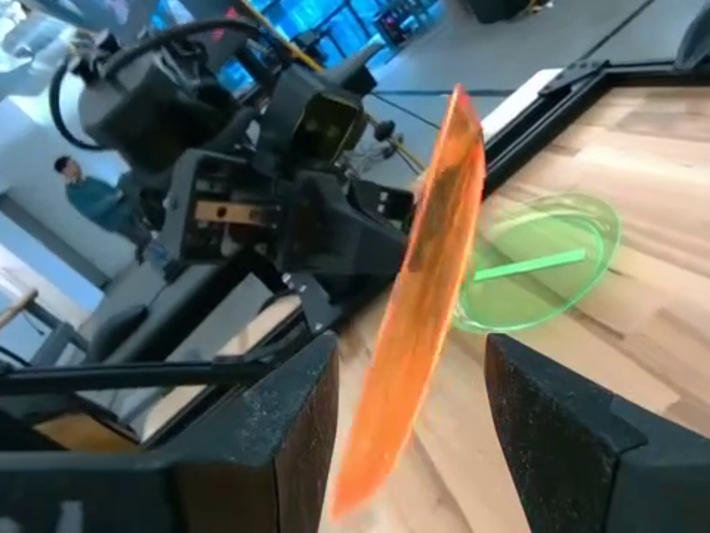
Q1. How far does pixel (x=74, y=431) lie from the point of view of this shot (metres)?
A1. 0.916 metres

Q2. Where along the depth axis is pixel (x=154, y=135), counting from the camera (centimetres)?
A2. 29.1 centimetres

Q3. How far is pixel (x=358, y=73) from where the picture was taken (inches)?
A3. 37.0 inches

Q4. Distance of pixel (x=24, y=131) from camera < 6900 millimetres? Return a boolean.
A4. true

